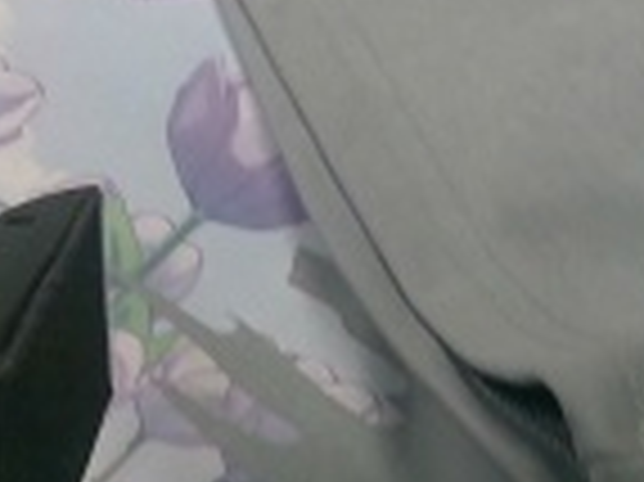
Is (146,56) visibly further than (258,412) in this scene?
Yes

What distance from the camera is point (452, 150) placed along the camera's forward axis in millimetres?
169

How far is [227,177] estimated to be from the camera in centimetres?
16.6

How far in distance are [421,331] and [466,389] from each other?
0.012 metres

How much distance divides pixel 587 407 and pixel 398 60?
8.2 centimetres

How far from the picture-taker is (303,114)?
6.71 inches

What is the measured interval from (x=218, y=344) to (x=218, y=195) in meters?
0.026

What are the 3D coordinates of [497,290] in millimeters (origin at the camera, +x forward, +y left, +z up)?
(154, -27, -8)

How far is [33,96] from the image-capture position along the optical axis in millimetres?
171

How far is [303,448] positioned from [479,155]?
0.192ft

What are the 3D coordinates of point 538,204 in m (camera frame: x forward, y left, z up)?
(0.163, -0.036, 0.006)

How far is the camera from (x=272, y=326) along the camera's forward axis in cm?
15.4

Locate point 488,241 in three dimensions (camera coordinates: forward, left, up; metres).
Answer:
(0.160, -0.027, 0.000)

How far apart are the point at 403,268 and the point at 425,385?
0.064 ft

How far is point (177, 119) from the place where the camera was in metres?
0.170

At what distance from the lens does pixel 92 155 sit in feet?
0.546

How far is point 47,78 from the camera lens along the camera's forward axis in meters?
0.172

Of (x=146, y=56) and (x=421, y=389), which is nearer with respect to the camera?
(x=421, y=389)

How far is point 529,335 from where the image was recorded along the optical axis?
0.143 meters

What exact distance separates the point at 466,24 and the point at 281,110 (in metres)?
0.040
